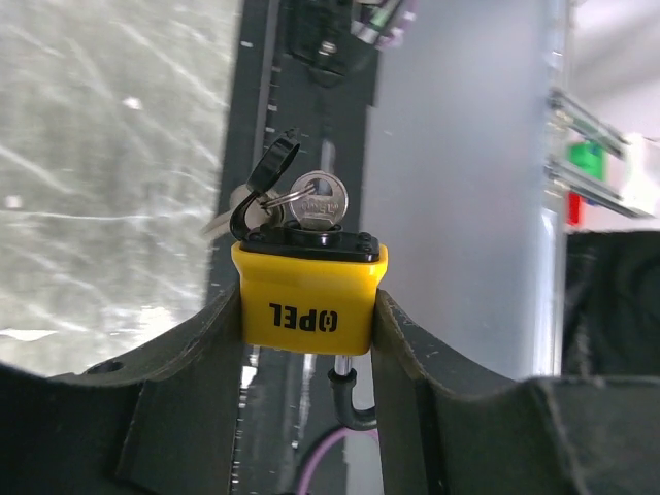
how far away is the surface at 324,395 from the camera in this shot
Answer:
39.6 centimetres.
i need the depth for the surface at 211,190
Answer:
33.8 centimetres.
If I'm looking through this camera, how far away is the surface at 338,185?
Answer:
12.6 centimetres.
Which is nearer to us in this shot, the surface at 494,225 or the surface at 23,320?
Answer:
The surface at 23,320.
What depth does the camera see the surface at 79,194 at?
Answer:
28.2 centimetres.
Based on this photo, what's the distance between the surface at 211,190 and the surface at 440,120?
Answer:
31.3 centimetres.
